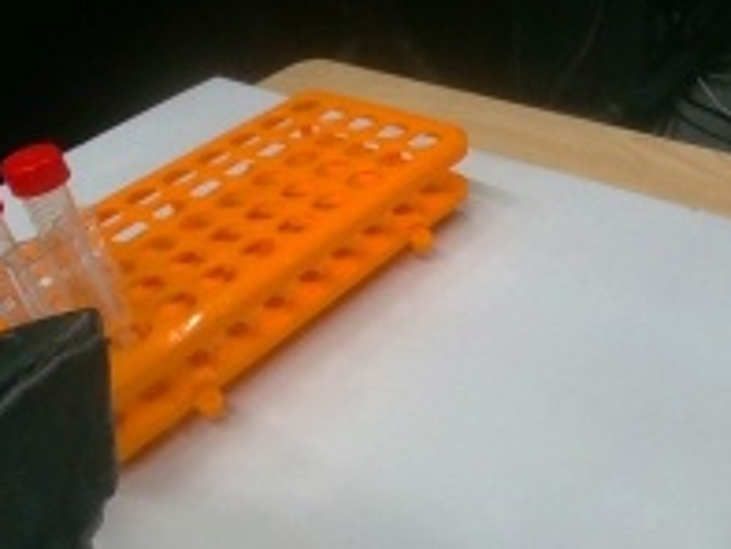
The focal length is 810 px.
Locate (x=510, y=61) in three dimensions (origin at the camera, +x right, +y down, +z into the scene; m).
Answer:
(0.293, -0.428, 1.615)

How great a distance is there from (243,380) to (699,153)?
315mm

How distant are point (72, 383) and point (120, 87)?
4.062 ft

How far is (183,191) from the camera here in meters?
0.41

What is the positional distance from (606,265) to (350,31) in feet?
4.73

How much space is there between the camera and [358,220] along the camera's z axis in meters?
0.37

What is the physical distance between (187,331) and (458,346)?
0.378 feet

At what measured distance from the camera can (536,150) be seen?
0.52m

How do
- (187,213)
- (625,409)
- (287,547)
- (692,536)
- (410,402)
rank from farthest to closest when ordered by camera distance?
1. (187,213)
2. (410,402)
3. (625,409)
4. (287,547)
5. (692,536)

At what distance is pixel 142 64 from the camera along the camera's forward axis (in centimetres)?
126.5

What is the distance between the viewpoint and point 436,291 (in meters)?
0.39

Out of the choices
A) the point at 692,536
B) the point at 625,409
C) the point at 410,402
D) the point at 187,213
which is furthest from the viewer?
the point at 187,213

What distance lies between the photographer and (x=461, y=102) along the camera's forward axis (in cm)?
59.5

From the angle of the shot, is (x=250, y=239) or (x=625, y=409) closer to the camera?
(x=625, y=409)

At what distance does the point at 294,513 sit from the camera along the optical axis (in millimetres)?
296

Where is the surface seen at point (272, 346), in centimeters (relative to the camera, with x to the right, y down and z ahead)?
(-4.2, 3.3, 37.3)

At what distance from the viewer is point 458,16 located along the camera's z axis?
161.0 cm

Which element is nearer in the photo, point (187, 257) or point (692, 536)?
point (692, 536)

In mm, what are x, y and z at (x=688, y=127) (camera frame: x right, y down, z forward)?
(702, -319, 1714)

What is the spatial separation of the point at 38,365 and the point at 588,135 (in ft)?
1.63

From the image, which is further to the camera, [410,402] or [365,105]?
[365,105]

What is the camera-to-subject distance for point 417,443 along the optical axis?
0.31m

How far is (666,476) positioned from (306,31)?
1448mm
